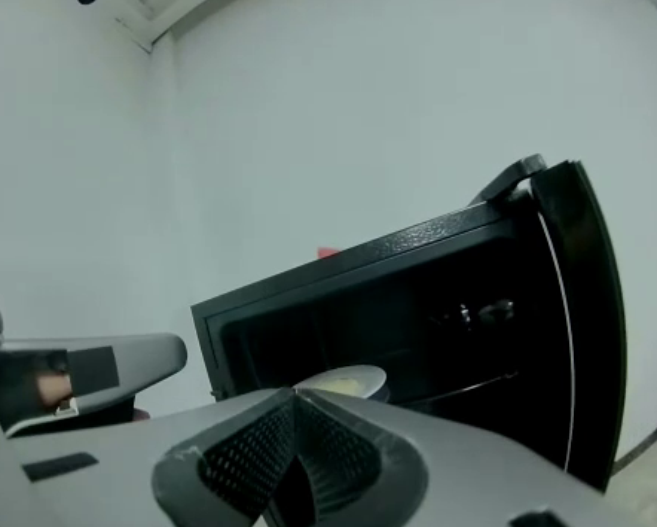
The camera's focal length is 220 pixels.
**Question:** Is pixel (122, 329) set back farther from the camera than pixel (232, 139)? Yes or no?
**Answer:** no

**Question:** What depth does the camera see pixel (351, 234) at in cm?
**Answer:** 54.2 centimeters or so.

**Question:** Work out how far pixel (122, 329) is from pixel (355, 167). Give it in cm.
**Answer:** My estimate is 71.1 centimeters.

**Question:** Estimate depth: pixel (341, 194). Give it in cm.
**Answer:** 55.6 centimeters from the camera.

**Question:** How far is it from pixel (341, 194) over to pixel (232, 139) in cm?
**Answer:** My estimate is 41.5 centimeters.

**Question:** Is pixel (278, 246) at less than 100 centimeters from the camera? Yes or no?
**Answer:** yes

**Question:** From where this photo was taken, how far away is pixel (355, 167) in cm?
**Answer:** Depth: 55.4 centimeters.

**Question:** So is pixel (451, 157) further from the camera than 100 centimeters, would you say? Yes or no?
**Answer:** no

